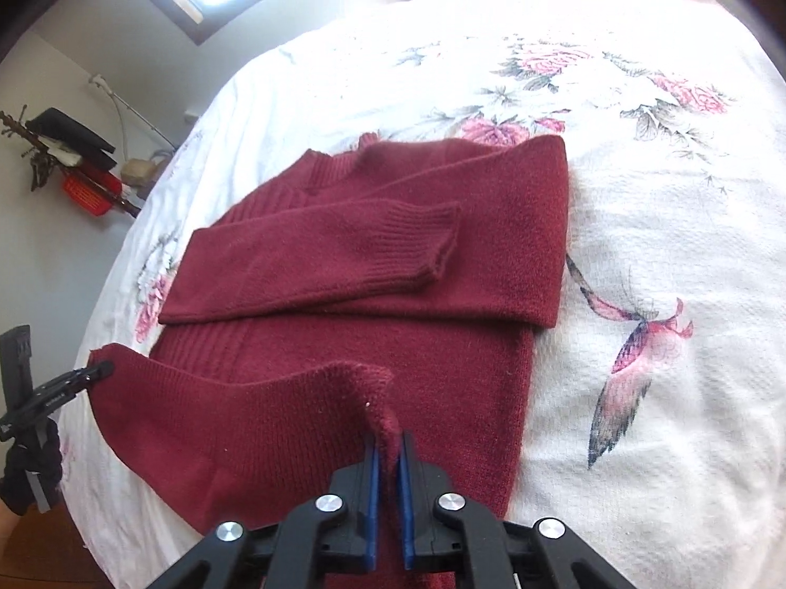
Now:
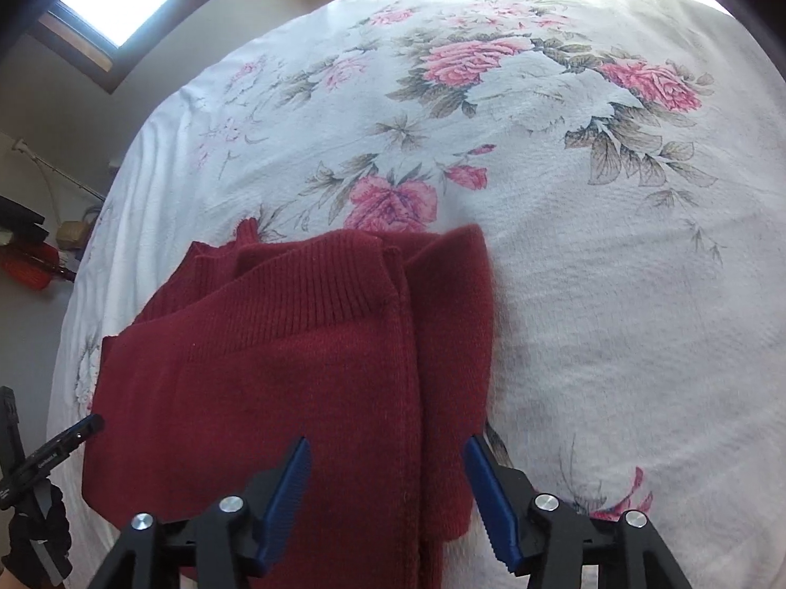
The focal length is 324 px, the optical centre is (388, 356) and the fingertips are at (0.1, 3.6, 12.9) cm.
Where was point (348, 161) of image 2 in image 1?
[458, 108]
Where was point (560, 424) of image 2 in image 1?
[619, 256]
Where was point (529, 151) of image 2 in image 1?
[594, 116]
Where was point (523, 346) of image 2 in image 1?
[590, 211]
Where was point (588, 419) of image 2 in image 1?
[638, 258]
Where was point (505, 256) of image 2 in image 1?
[577, 165]
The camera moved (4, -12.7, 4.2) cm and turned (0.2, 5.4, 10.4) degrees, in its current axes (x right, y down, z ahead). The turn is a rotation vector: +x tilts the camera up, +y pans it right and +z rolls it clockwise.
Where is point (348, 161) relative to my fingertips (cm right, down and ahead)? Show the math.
Match in image 1: (458, 108)
Lens distortion: too large to triangulate
Estimated depth ~ 27.1 cm
Right of the camera ~ -3.8 cm
Down from the camera ~ -18.9 cm
Offset = (right, down, depth) - fingertips = (-3.8, -18.9, 27.1) - (0.1, 3.6, 12.9) = (-3.9, -22.5, 14.2) cm
Between the fingers? no
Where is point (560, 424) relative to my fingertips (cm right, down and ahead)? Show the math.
Match in image 1: (619, 256)
Lens distortion: too large to triangulate
Estimated depth ~ 14.4 cm
Right of the camera ~ 8.7 cm
Down from the camera ~ 3.4 cm
Offset = (right, down, depth) - fingertips = (8.7, 3.4, 14.4) - (0.1, 3.6, 12.9) = (8.6, -0.2, 1.5) cm
Between the fingers? no
